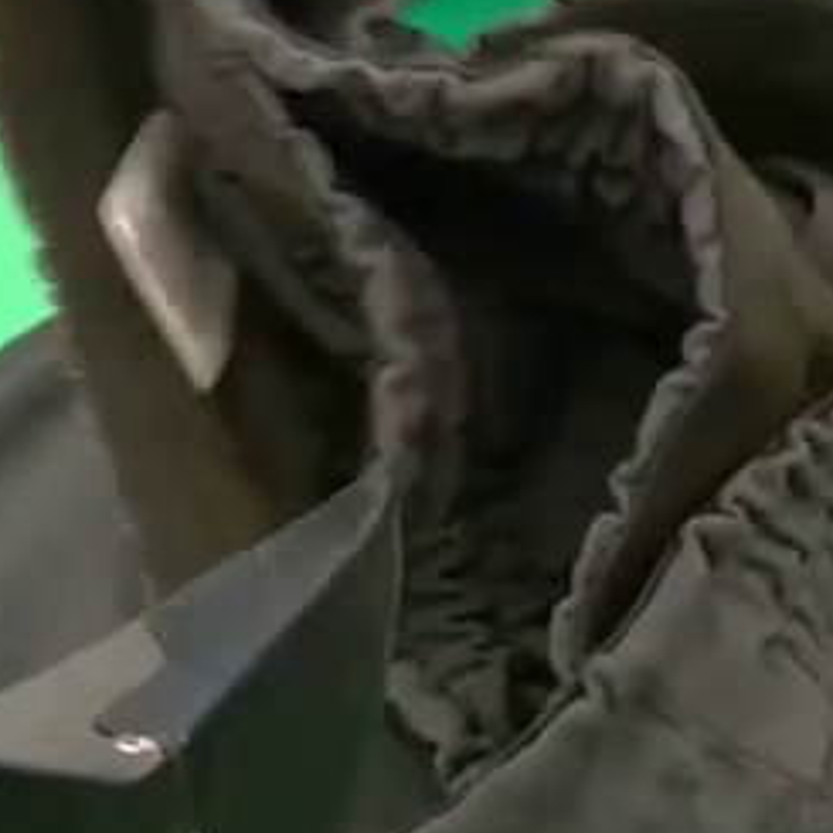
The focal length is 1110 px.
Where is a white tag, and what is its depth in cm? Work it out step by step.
Location: (185, 277)
Endpoints: (126, 151), (223, 369)
Size in pixels = sqrt((223 - 126)^2 + (369 - 151)^2) = 239 px
Real size ≈ 3.5 cm
Distance from the camera = focal length * real size / size in pixels = 1110 * 3.5 / 239 = 16.3 cm
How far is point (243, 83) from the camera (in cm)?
13.7
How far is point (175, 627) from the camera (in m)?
0.075
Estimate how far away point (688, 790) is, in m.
0.131
